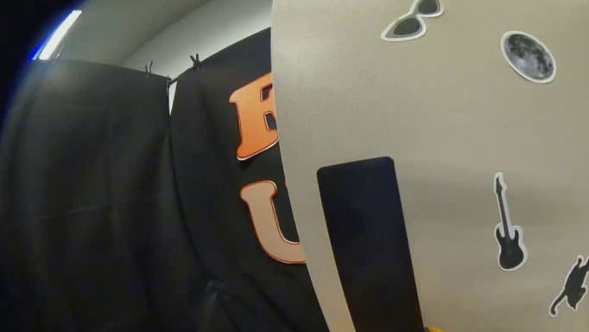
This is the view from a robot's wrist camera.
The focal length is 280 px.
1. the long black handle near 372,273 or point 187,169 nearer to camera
the long black handle near 372,273
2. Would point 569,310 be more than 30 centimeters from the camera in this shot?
no
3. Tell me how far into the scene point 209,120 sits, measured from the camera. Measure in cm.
approx. 108.3 centimeters
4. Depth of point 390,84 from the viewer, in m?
approx. 0.164 meters
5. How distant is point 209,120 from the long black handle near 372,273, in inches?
approx. 42.4 inches
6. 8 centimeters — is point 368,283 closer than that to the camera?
no
